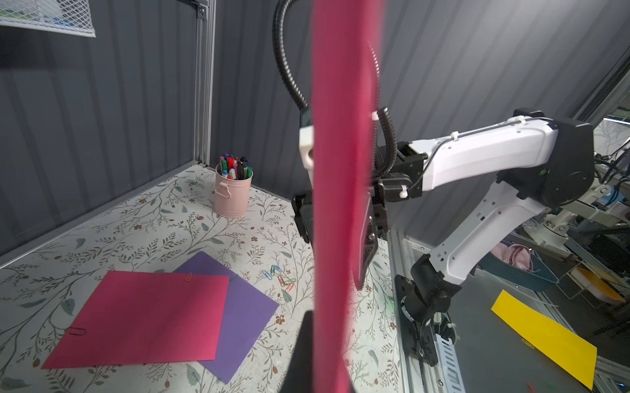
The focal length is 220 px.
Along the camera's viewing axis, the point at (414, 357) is 44.8 cm out.
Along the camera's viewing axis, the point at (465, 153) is 31.1 cm out.
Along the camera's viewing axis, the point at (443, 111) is 60.5 cm out.
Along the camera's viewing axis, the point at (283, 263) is 53.8 cm out.
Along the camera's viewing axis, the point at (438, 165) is 31.1 cm out.
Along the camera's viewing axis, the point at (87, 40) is 40.2 cm out.
